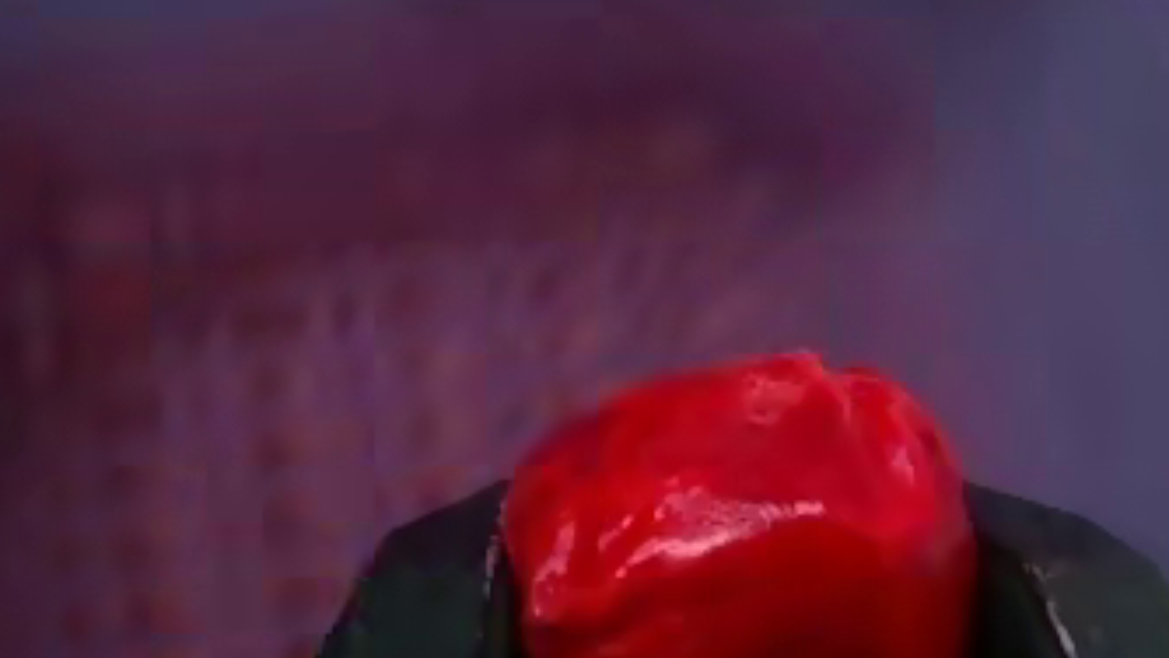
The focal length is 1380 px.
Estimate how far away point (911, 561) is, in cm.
7.3
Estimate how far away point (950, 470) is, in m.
0.079
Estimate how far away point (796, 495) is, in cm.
7.3
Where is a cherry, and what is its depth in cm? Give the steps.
Pixel: (740, 582)
Edge pixels: (525, 655), (973, 575)
Span in the image = sqrt((973 - 525)^2 + (655 - 575)^2) = 455 px
Physical span ≈ 2.5 cm
Distance = focal length * physical span / span in the image = 1380 * 2.5 / 455 = 7.6 cm
